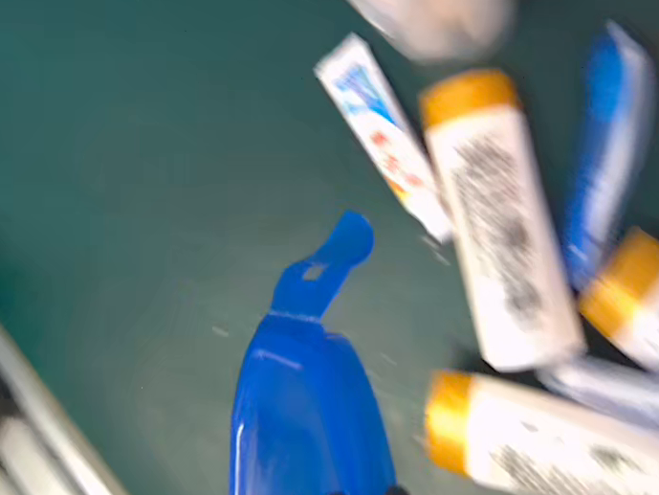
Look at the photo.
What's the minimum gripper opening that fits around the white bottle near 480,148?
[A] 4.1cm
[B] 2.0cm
A
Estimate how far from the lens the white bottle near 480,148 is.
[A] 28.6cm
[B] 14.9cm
A
